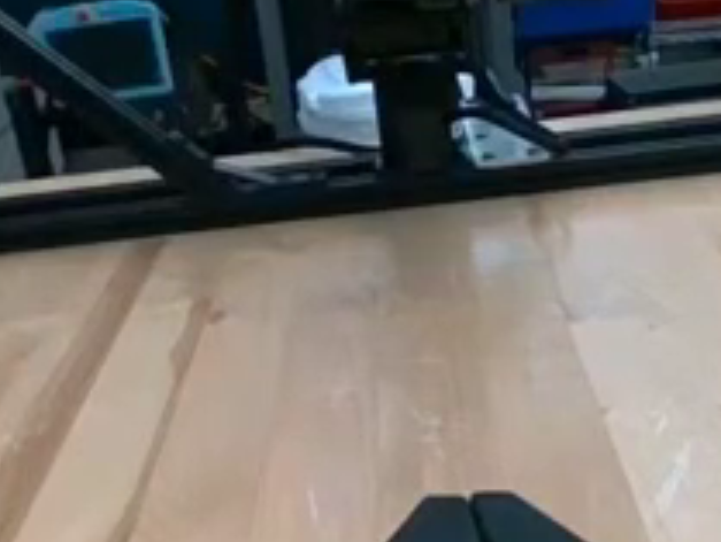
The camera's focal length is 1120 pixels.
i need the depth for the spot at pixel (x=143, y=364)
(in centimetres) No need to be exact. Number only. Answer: 56
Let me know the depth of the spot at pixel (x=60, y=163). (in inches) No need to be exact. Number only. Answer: 114
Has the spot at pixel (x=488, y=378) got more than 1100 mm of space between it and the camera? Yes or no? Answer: No.
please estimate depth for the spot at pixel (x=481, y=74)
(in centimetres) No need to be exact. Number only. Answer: 75
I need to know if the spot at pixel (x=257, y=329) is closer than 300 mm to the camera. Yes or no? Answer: No.
